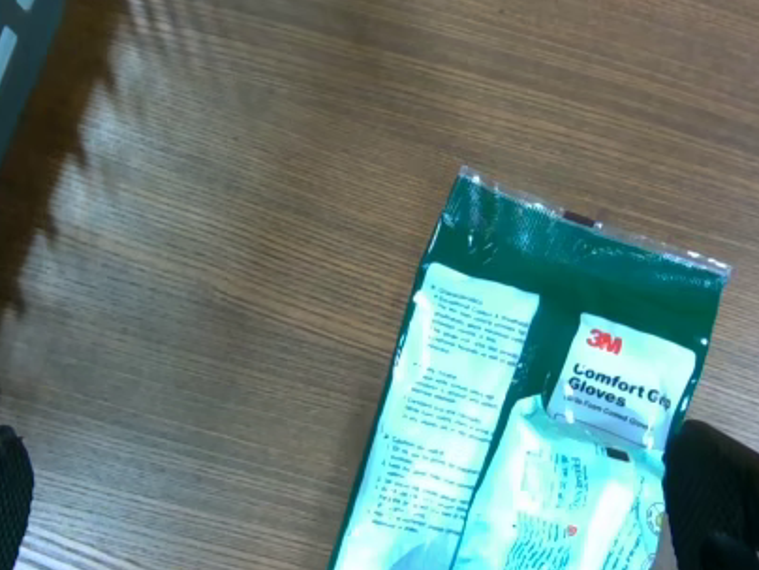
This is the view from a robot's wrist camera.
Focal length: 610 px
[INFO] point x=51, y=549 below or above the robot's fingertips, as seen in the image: below
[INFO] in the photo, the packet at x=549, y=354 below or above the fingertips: above
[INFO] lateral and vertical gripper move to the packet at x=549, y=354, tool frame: 8.9 cm to the right and 9.0 cm down
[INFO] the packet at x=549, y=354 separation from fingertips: 19.7 cm
